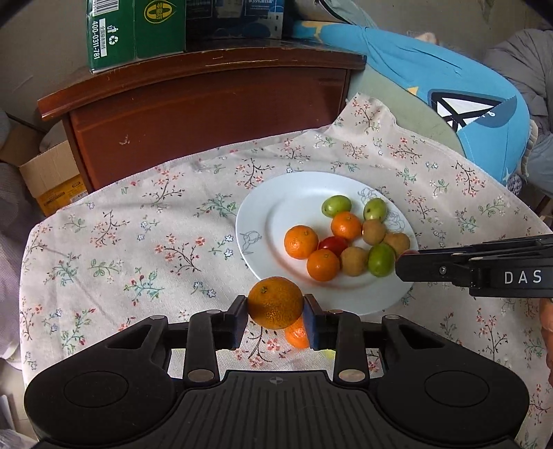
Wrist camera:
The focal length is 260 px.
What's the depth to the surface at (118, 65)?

I'd say 0.19m.

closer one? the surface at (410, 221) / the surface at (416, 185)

Pretty sure it's the surface at (410, 221).

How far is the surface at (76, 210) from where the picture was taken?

0.27m, roughly.

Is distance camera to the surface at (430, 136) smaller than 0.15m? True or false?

False.

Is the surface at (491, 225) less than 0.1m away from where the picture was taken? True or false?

False.

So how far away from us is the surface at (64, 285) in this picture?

That's 0.20m.

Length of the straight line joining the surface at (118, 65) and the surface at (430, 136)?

About 0.43m.

